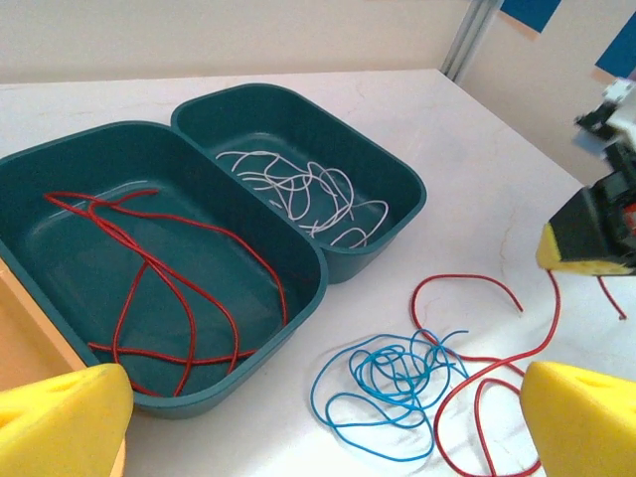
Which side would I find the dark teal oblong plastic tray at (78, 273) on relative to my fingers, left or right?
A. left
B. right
A.
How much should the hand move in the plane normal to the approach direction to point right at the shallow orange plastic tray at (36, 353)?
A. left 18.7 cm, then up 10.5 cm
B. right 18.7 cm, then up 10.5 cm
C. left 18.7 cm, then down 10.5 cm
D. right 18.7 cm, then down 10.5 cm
C.
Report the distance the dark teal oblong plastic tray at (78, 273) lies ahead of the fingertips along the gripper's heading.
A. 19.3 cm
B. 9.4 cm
A.
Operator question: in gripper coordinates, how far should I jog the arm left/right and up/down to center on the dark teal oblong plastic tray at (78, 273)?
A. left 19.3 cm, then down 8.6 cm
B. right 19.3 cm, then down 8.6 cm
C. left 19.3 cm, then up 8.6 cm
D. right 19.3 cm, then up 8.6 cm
A.
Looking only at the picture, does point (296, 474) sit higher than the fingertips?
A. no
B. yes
A.
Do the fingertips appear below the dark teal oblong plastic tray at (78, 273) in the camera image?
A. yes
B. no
A.
